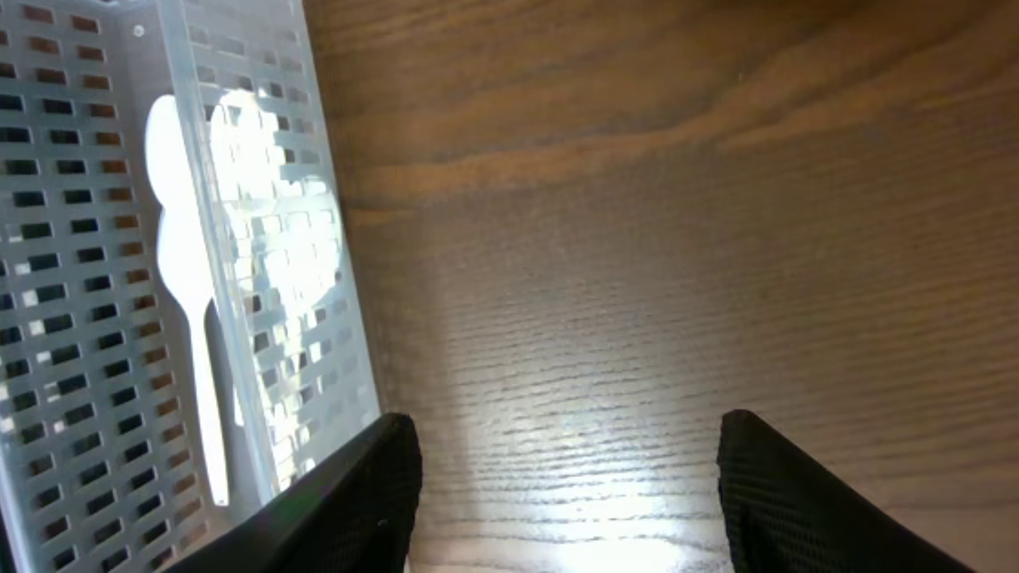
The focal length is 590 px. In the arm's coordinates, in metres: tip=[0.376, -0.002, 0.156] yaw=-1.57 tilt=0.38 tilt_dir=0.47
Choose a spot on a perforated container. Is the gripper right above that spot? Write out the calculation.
Perforated container: at (141, 8)
Where the gripper would land: (629, 290)
Gap right in the picture ≈ -0.238 m
Gap up in the picture ≈ 0.132 m
Picture right, in the arm's axes = (cos(yaw), sin(yaw)) = (cos(-1.57), sin(-1.57)) = (0.001, -1.000)
Picture up, in the arm's axes = (-sin(yaw), cos(yaw)) = (1.000, 0.001)
Move = gap right * picture right + gap up * picture up = -0.238 * (0.001, -1.000) + 0.132 * (1.000, 0.001) = (0.132, 0.238) m
Goal = tip + move = (0.376, -0.002) + (0.132, 0.238) = (0.508, 0.236) m
Distance to move = sqrt(0.132^2 + 0.238^2) = 0.272 m
Lined up (within 0.02 m)? 0.272 >= 0.02, so no
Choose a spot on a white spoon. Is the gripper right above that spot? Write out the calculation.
White spoon: at (182, 253)
Where the gripper would land: (629, 290)
Gap right in the picture ≈ -0.220 m
Gap up in the picture ≈ 0.012 m
Picture right, in the arm's axes = (cos(yaw), sin(yaw)) = (cos(-1.57), sin(-1.57)) = (0.001, -1.000)
Picture up, in the arm's axes = (-sin(yaw), cos(yaw)) = (1.000, 0.001)
Move = gap right * picture right + gap up * picture up = -0.220 * (0.001, -1.000) + 0.012 * (1.000, 0.001) = (0.012, 0.220) m
Goal = tip + move = (0.376, -0.002) + (0.012, 0.220) = (0.388, 0.218) m
Distance to move = sqrt(0.012^2 + 0.220^2) = 0.220 m
Lined up (within 0.02 m)? 0.220 >= 0.02, so no
